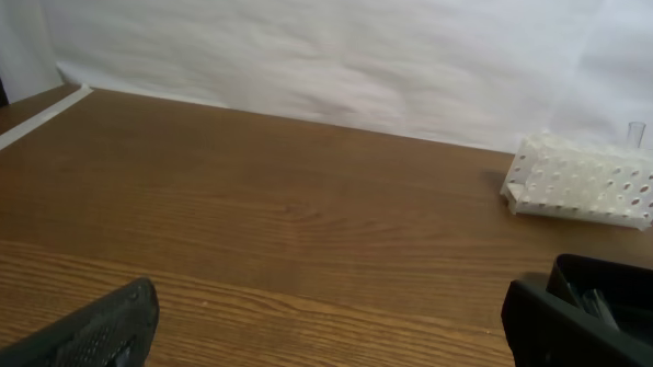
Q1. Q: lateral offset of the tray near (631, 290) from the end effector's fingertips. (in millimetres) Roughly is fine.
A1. right by 269 millimetres

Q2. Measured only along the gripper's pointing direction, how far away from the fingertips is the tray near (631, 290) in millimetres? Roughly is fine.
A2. 188 millimetres

